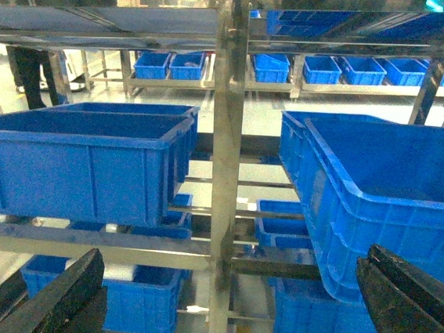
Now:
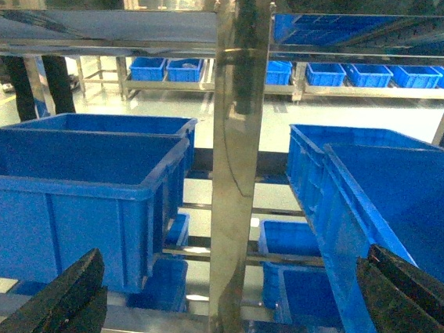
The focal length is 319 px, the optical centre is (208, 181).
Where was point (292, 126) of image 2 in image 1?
[284, 112]
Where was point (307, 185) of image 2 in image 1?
[293, 158]
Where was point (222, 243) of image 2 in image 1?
[220, 171]
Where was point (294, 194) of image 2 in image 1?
[285, 170]
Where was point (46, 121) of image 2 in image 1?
[68, 107]
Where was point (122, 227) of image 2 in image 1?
[145, 172]
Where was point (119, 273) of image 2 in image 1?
[141, 210]
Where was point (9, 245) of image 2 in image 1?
[56, 189]
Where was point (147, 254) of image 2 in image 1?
[163, 196]
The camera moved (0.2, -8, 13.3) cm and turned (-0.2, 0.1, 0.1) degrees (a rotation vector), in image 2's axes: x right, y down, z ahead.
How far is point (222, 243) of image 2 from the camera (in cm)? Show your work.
Same point in image 1: (220, 171)
Lens distortion: small
Corrected for the turn = (220, 171) rotated by (0.2, -0.1, -0.1) degrees = (219, 170)
Shift in y = 170 - 243 = -73 px
Pixels from centre = 170 - 181 = -11 px
Depth = (focal length * move down - pixels from centre * move ahead) / shift = (319 * (-8) - (-11) * 13.3) / (-73) = (-2552 - (-146.3)) / (-73) = -2405.7 / (-73) = 33.0 cm
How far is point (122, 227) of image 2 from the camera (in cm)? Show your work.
Same point in image 1: (145, 172)
Lens distortion: small
Corrected for the turn = (145, 172) rotated by (0.2, -0.1, -0.1) degrees = (144, 171)
Shift in y = 171 - 227 = -56 px
Pixels from centre = 171 - 181 = -10 px
Depth = (focal length * move down - pixels from centre * move ahead) / shift = (319 * (-8) - (-10) * 13.3) / (-56) = (-2552 - (-133)) / (-56) = -2419 / (-56) = 43.2 cm
